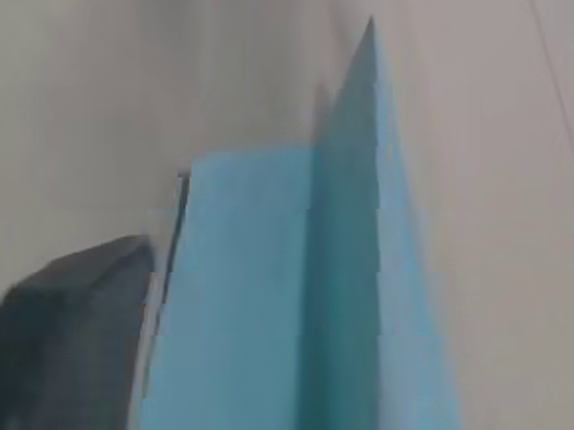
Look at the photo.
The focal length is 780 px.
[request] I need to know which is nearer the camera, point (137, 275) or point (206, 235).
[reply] point (137, 275)
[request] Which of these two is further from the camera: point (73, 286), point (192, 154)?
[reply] point (192, 154)
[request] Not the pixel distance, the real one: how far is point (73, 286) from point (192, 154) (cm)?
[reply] about 11.4 cm
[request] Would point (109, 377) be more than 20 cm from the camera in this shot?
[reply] no
